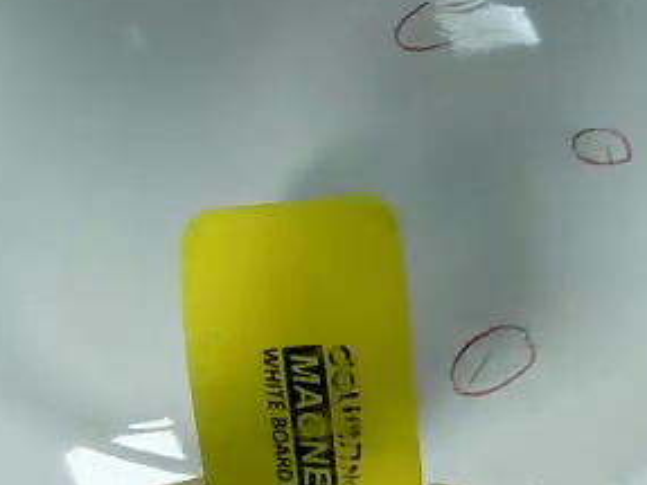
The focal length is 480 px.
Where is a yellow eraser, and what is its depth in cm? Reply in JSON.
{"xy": [296, 294], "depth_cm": 9.7}
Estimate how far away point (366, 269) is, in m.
0.10
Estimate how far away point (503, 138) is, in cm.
20.3
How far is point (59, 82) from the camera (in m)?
0.19
